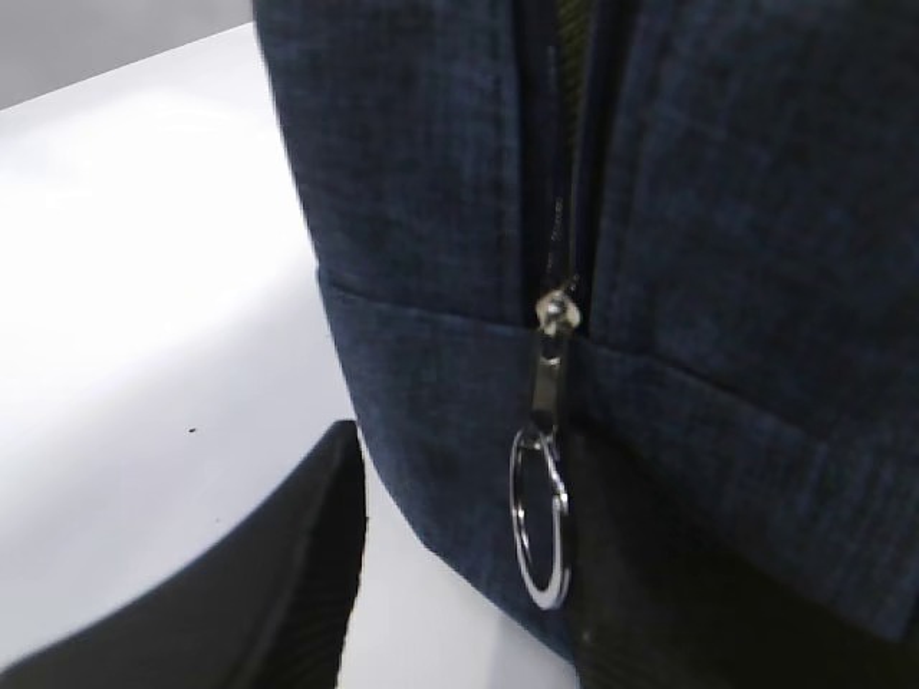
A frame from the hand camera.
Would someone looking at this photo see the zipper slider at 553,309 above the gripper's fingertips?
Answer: yes
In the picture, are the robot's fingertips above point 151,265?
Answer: no
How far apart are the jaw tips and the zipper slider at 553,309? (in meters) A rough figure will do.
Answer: 0.04 m
